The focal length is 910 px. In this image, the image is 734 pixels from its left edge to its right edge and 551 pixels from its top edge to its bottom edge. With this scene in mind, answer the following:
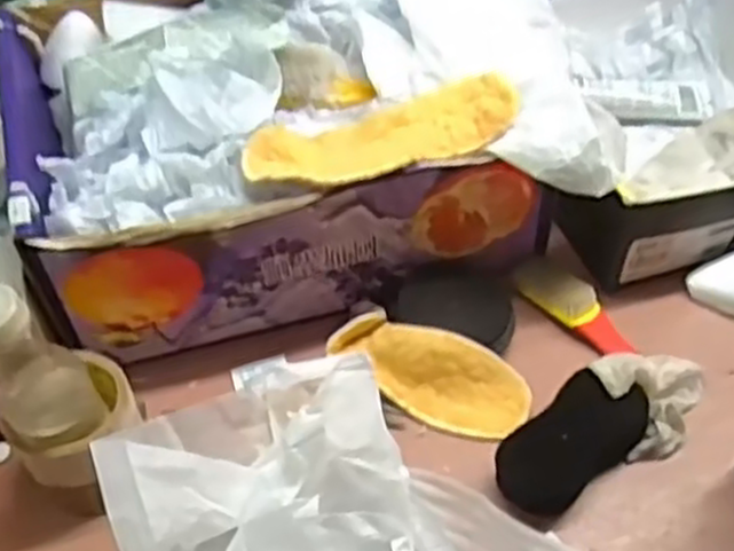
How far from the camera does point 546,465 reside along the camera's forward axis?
63.3 centimetres

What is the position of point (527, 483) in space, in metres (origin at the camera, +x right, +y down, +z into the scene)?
(0.116, 0.150, 0.634)

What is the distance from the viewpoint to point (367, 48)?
2.445 feet

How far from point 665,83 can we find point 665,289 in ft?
0.815

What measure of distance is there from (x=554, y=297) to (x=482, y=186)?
0.115m

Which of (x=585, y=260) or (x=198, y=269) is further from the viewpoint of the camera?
(x=585, y=260)

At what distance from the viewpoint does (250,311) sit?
72.9cm

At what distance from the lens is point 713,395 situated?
0.695 metres

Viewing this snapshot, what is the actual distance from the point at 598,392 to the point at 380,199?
0.694 ft

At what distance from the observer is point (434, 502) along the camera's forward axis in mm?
575

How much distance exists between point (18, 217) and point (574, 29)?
552mm

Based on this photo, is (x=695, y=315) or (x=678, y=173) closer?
(x=695, y=315)

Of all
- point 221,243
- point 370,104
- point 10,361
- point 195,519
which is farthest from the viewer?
point 370,104

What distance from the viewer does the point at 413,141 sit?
68.0 centimetres

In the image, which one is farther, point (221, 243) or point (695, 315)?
point (695, 315)

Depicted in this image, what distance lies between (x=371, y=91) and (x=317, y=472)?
35.1 centimetres

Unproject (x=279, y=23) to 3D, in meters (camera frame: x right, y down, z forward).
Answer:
(-0.066, -0.189, 0.750)

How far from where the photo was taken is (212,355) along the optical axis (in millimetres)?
749

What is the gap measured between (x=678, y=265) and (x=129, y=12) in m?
0.513

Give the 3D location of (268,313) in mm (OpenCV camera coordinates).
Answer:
(-78, 33, 737)

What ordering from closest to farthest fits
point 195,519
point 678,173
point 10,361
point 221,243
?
point 195,519
point 10,361
point 221,243
point 678,173

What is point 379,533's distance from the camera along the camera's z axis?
511 millimetres

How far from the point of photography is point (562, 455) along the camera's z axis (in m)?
0.635
